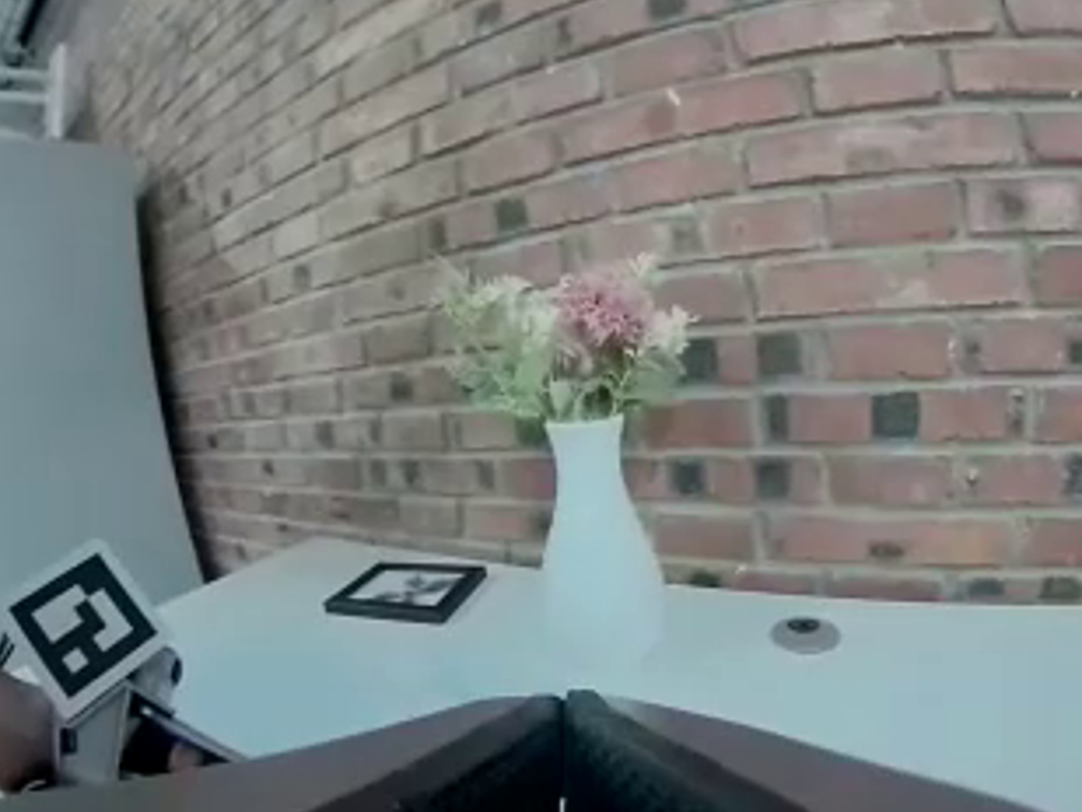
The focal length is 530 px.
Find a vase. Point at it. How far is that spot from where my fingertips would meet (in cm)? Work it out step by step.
Where the fingertips would meet: pixel (531, 681), depth ≈ 10.7 cm
Vase: pixel (604, 579), depth ≈ 38.9 cm
Ahead = object depth - fingertip depth = 38.9 - 10.7 = 28.2 cm
Right of the fingertips ≈ 3.7 cm
Down from the fingertips ≈ 5.7 cm
Distance = √(ahead² + right² + down²) = √(28.2² + 3.7² + 5.7²) = 29.0 cm
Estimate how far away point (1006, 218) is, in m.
0.36
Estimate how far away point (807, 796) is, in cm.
6.5
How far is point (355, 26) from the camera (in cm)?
60.0
